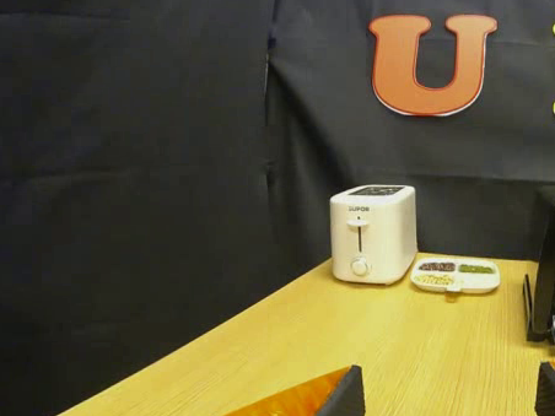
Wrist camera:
> Locate the white toaster and estimate the distance from the camera (inches). Answer in JSON.
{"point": [375, 233], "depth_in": 23}
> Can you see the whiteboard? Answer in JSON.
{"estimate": false}
> How far away does the spot at <418, 317> sit from the point where this was shot (inches)? No need to be exact. Answer in JSON.
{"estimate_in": 18}
